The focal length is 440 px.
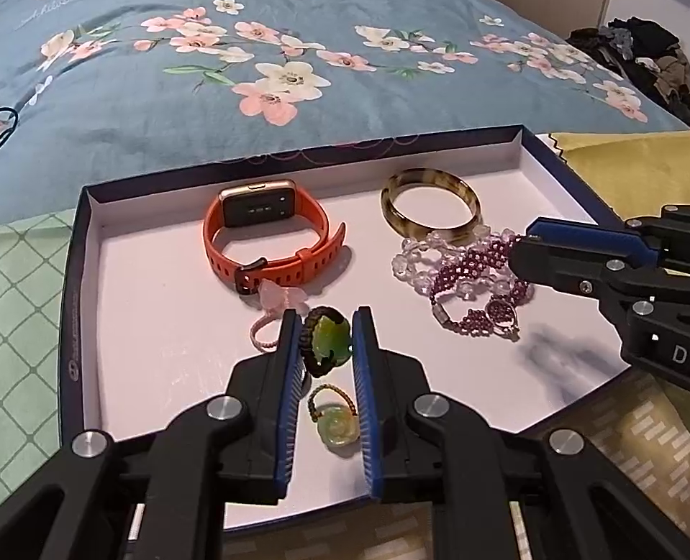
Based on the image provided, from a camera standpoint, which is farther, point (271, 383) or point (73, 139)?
point (73, 139)

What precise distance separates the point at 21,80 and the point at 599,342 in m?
0.827

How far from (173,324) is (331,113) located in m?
0.335

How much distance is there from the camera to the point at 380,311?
21.5cm

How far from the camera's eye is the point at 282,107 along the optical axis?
444mm

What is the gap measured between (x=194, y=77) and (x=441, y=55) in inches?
17.36

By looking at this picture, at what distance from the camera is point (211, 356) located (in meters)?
0.191

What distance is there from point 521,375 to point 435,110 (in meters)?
0.387

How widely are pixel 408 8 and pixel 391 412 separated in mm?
1012

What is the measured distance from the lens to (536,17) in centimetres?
187.3

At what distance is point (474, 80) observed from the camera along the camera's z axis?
59.6cm

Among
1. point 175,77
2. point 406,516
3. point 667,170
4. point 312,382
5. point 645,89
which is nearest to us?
point 406,516

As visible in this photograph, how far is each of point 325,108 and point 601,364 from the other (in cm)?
38.5

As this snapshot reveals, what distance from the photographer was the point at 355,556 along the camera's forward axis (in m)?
0.143

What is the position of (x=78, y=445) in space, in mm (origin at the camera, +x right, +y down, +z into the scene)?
(-47, 32, 66)

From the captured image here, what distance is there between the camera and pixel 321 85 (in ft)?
1.641

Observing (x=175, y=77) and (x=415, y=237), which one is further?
(x=175, y=77)

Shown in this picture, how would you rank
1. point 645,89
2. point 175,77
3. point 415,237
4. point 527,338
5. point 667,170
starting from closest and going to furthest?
point 527,338 → point 415,237 → point 667,170 → point 175,77 → point 645,89

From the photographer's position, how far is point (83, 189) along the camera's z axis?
0.209 meters

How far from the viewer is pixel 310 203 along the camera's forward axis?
23.4cm

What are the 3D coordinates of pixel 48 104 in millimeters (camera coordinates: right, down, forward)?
(-354, -196, 410)

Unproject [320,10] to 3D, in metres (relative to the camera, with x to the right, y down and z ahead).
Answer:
(-0.047, -0.558, 0.800)

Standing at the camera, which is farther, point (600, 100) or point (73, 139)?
point (600, 100)
